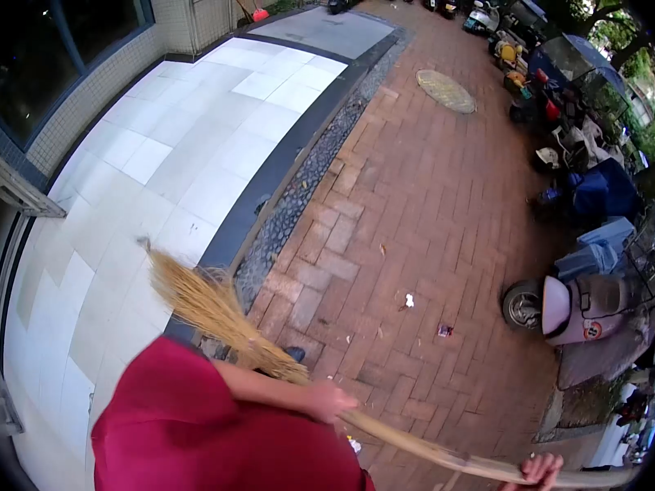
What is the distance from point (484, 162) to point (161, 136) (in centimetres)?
240.4

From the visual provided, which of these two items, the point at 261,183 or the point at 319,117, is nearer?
the point at 261,183

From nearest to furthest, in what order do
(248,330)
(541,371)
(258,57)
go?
(248,330)
(541,371)
(258,57)

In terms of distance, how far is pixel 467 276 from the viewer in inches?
56.36

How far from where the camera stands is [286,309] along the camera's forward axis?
1234 mm

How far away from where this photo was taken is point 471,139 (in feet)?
5.955

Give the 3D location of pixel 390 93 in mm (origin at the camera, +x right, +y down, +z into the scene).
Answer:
(542, -1295, 1819)

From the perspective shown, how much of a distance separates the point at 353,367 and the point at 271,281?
24.18 inches

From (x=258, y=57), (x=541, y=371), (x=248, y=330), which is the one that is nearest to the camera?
(x=248, y=330)

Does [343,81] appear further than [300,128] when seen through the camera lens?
Yes

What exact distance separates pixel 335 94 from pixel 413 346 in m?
1.735

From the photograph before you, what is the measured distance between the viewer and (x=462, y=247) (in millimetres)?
1474

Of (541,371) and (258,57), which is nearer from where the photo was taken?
(541,371)

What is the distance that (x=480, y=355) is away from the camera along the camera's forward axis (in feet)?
4.186

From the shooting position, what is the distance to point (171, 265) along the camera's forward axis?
1.013 m

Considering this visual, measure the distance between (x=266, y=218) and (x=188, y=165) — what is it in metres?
0.546

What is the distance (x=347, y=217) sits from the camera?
4.578 feet

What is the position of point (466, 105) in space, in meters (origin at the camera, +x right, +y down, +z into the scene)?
(1.422, -1.435, 1.997)

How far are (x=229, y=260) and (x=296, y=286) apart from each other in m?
0.361

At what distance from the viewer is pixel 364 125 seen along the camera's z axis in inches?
65.10

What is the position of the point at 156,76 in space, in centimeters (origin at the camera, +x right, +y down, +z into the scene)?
(-147.9, -146.2, 142.6)

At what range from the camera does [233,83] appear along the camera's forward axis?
141.2 cm

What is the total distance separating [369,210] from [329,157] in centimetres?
44.6
